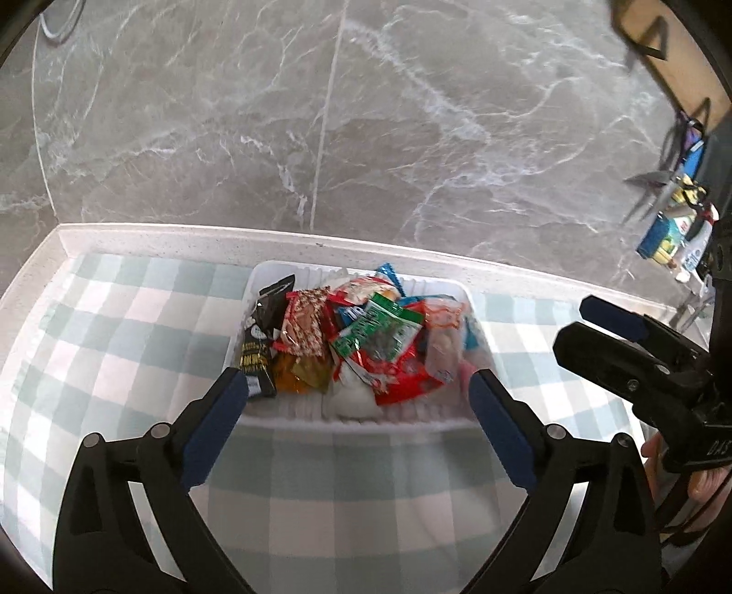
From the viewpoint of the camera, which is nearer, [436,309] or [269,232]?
[436,309]

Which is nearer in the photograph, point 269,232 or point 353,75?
point 353,75

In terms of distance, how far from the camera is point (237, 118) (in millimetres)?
223

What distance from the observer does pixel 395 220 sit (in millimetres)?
322

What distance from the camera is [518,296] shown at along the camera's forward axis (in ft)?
1.301

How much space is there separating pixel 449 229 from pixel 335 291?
0.526ft

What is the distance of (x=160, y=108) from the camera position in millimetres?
197

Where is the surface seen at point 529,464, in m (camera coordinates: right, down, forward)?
(0.049, 0.049, 0.059)

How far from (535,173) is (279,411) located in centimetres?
38.0

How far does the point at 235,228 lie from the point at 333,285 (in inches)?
5.58

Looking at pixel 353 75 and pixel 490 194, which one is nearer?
pixel 353 75

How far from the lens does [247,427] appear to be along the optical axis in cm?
21.9

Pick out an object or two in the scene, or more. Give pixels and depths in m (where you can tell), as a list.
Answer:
- dozen snack packets (375, 334): 0.243 m
- green-checked cloth (115, 329)
- grey marble wall (412, 137): 0.249 m

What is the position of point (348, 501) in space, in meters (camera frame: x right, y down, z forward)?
(-0.007, 0.173, 0.189)

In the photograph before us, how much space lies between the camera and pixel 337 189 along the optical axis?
292mm

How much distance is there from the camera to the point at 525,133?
23.3 cm

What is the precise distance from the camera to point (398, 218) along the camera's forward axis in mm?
320

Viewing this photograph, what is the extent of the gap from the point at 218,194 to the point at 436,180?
0.247 m
